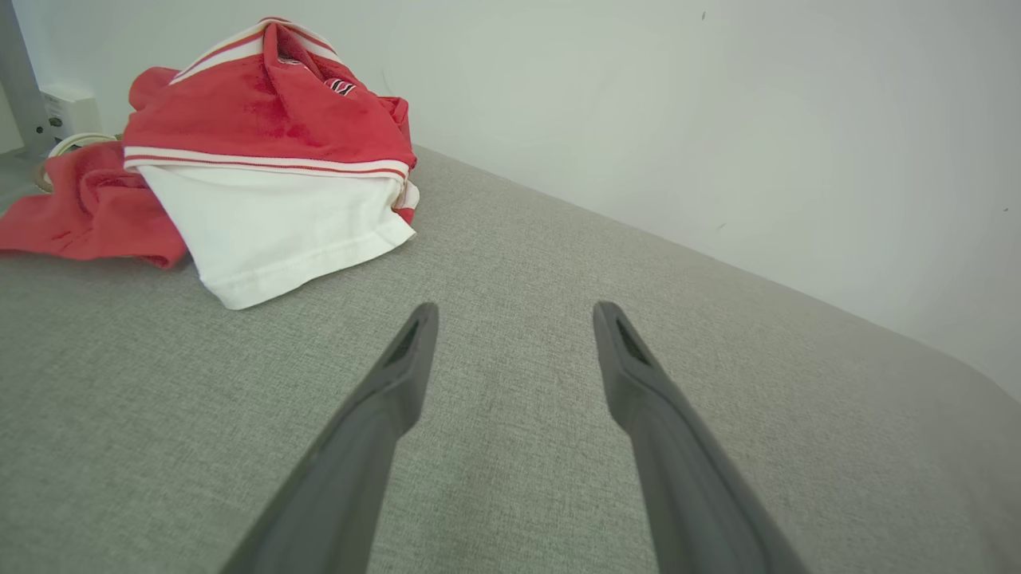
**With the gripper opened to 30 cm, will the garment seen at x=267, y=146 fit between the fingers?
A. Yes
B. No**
A

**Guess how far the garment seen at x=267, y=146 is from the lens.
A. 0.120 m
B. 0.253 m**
B

